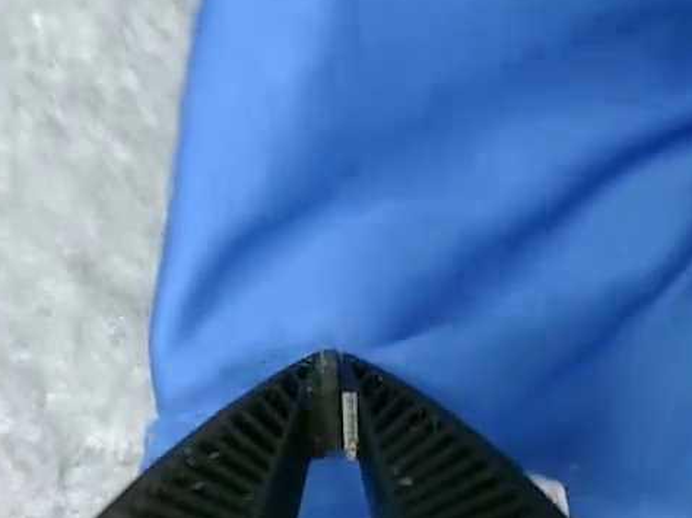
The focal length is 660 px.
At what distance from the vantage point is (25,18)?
148mm

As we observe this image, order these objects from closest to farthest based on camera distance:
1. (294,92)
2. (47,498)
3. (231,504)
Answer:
(231,504) → (294,92) → (47,498)

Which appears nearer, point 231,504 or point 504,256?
point 231,504

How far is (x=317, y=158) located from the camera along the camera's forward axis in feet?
0.45

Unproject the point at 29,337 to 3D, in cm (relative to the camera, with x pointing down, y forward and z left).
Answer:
(1.8, 15.5, 7.2)

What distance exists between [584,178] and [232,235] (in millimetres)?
76

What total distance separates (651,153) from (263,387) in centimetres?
9.7

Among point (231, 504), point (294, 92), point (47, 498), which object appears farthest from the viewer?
point (47, 498)

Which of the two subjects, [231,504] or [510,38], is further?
[510,38]

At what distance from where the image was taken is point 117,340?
157 mm

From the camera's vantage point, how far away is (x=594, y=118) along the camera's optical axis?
14.2cm

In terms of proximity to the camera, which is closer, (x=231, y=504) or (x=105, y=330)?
(x=231, y=504)

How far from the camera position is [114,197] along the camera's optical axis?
15.6 cm

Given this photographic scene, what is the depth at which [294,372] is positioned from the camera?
4.80 inches

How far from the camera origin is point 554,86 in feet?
0.46

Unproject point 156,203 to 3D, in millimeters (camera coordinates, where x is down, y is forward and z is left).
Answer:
(-13, 157, 44)

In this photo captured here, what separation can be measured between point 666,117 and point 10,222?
0.15m

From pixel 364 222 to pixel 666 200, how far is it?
6.7 cm

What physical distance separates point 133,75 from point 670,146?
0.397ft

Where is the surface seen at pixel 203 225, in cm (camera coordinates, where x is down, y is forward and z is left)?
(-0.7, 13.7, 2.9)

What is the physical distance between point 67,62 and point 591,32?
0.375 ft

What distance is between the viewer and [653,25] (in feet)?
0.46

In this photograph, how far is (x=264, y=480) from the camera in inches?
3.69
